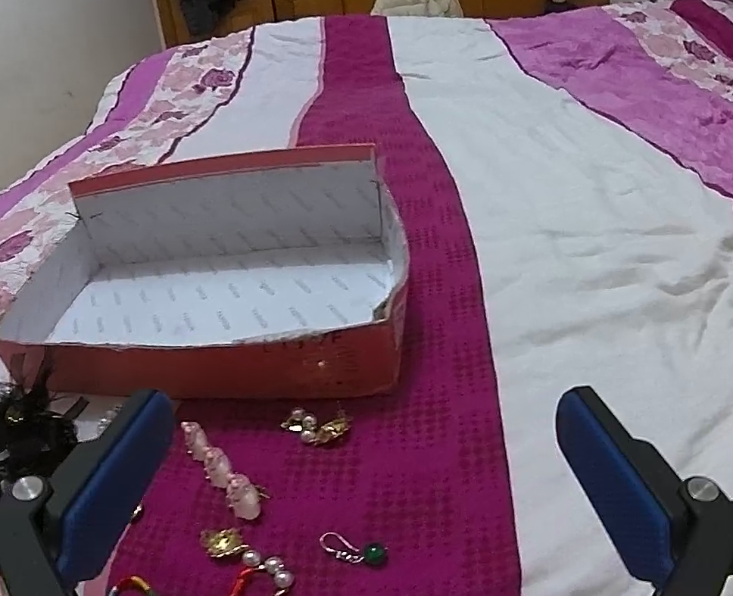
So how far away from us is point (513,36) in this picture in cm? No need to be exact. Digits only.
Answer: 101
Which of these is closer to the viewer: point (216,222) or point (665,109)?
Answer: point (216,222)
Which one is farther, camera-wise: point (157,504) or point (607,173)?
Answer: point (607,173)
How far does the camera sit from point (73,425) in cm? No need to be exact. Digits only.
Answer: 22
